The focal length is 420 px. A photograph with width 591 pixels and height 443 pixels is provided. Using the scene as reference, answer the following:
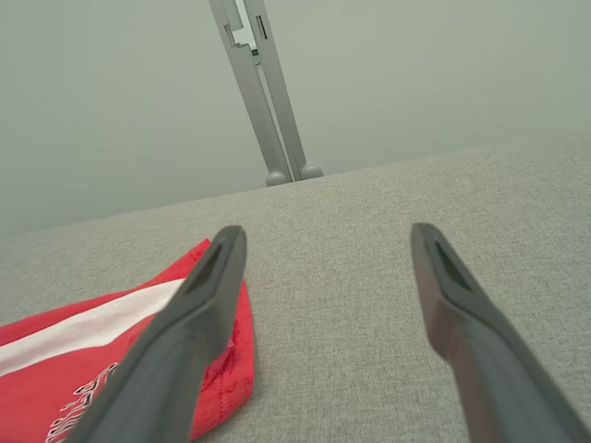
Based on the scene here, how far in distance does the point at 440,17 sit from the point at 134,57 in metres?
0.488

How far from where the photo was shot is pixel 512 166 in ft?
1.246

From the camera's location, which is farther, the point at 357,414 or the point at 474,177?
the point at 474,177

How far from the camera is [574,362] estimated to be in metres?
0.214

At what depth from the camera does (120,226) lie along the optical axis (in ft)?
1.568

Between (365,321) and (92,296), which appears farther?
(92,296)

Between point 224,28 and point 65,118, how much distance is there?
13.28 inches

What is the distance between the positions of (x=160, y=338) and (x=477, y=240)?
0.278 metres

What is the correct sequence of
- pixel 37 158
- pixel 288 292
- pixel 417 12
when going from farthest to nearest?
pixel 37 158 > pixel 417 12 > pixel 288 292

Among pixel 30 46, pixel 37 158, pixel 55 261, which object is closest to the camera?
pixel 55 261

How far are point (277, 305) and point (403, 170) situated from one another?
211mm

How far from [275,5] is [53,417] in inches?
23.05

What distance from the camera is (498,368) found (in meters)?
0.069

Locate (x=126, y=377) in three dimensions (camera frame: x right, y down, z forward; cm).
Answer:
(-2.7, 2.5, 6.9)

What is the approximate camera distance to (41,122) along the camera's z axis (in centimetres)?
74.9

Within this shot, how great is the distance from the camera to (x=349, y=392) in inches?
9.15

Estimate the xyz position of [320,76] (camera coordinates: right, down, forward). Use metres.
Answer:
(0.043, -0.238, 0.669)

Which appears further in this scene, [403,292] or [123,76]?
[123,76]

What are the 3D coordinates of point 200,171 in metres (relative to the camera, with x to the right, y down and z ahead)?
(-0.177, -0.093, 0.787)

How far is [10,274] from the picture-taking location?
44.1cm

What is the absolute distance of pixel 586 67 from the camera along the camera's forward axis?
0.616 meters

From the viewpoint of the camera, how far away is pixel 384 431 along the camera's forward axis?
0.212 metres

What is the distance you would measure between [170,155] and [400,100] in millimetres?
425
